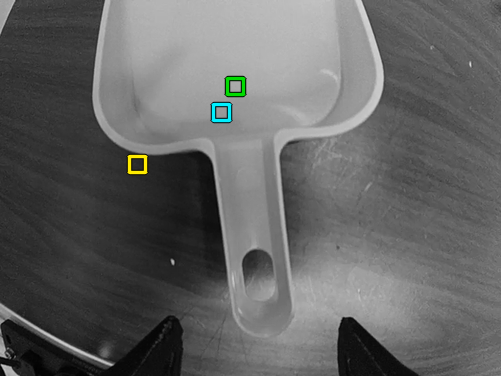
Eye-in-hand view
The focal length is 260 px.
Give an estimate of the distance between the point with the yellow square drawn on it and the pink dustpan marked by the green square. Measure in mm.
About 69 mm.

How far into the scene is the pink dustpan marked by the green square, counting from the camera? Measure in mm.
About 132 mm.

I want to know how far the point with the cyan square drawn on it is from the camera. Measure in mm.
About 134 mm.

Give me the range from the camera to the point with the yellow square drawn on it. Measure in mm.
About 137 mm.

